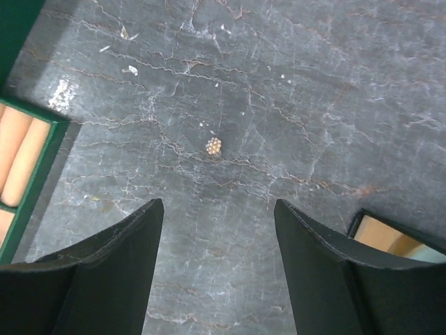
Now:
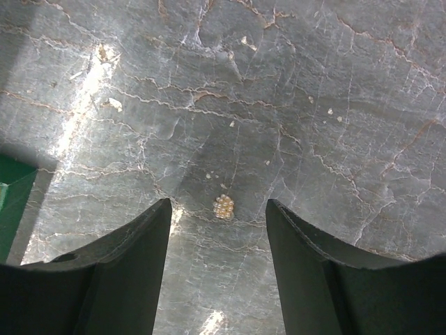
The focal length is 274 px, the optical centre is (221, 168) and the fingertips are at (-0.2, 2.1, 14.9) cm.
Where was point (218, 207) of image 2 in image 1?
[210, 146]
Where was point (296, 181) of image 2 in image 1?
[264, 128]
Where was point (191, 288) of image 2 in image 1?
[190, 221]
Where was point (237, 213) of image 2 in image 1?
[223, 153]
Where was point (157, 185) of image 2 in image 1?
[163, 132]
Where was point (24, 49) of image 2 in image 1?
[67, 29]
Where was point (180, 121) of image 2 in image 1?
[180, 82]
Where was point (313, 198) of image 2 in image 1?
[277, 141]
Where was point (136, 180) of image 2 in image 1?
[147, 128]
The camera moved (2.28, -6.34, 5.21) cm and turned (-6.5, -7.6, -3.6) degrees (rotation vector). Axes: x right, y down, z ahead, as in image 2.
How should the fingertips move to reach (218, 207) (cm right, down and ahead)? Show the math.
In image 1: (210, 146)
Lens distortion: small
With the camera's turn undone = (210, 146) rotated by (6.5, 7.6, 3.6) degrees = (249, 115)
Disparity in y = 115 − 207 = -92 px
Pixels from centre = 115 − 168 = -53 px
Depth = (focal length × move down − pixels from centre × move ahead) ÷ disparity = (274 × (-6.34) − (-53) × 5.21) ÷ (-92) = (-1737.16 − (-276.13)) ÷ (-92) = -1461.03 ÷ (-92) = 15.9 cm
Right of the camera = (x − centre x) × depth ÷ focal length = (218 − 221) × 15.9 ÷ 274 = -0.2 cm
Down from the camera = (y − centre y) × depth ÷ focal length = (207 − 168) × 15.9 ÷ 274 = 2.3 cm
Offset = (right, down, depth) − fingertips = (-0.2, 2.3, 15.9) − (-0.2, 2.1, 14.9) = (0.0, 0.2, 1.0) cm
Between the fingers? yes
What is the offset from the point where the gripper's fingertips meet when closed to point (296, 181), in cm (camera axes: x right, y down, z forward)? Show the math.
In image 1: (264, 128)
Lens distortion: small
With the camera's turn undone = (264, 128) rotated by (6.5, 7.6, 3.6) degrees = (307, 98)
Disparity in y = 98 − 181 = -83 px
Pixels from centre = 98 − 168 = -70 px
Depth = (focal length × move down − pixels from centre × move ahead) ÷ disparity = (274 × (-6.34) − (-70) × 5.21) ÷ (-83) = (-1737.16 − (-364.7)) ÷ (-83) = -1372.46 ÷ (-83) = 16.5 cm
Right of the camera = (x − centre x) × depth ÷ focal length = (296 − 221) × 16.5 ÷ 274 = 4.5 cm
Down from the camera = (y − centre y) × depth ÷ focal length = (181 − 168) × 16.5 ÷ 274 = 0.8 cm
Offset = (right, down, depth) − fingertips = (4.5, 0.8, 16.5) − (-0.2, 2.1, 14.9) = (4.7, -1.3, 1.6) cm
Between the fingers? no
